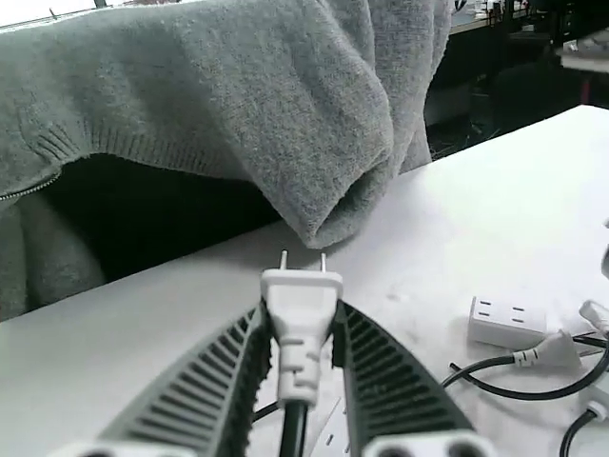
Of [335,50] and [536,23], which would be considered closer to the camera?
[335,50]

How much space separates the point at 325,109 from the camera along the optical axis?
0.361 metres

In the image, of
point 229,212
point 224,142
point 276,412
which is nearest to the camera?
point 276,412

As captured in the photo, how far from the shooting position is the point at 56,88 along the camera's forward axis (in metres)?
0.339

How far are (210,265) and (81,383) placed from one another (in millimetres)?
159

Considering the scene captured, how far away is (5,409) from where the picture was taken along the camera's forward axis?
33.1 centimetres

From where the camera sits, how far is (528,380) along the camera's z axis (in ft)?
0.918

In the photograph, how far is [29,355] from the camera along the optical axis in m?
0.381

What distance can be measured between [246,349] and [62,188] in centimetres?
40.3

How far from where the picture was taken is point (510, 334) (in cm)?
29.7

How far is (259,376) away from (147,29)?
0.304 m

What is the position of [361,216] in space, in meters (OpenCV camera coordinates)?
(0.056, -0.013, 0.431)

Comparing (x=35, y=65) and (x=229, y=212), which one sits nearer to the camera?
(x=35, y=65)

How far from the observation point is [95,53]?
330mm

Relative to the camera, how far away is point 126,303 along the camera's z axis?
0.422m

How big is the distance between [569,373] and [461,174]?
1.013 feet

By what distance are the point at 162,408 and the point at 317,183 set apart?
30.0 cm

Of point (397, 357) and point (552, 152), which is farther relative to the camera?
point (552, 152)

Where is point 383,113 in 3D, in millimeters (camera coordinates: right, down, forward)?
(68, -101, 372)

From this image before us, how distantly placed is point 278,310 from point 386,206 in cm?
39.5

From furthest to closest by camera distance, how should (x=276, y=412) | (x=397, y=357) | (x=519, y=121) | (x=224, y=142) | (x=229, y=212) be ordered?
(x=519, y=121) → (x=229, y=212) → (x=224, y=142) → (x=276, y=412) → (x=397, y=357)

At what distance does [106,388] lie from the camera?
0.334 m

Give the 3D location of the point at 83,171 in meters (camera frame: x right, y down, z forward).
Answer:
(-0.214, -0.056, 0.415)
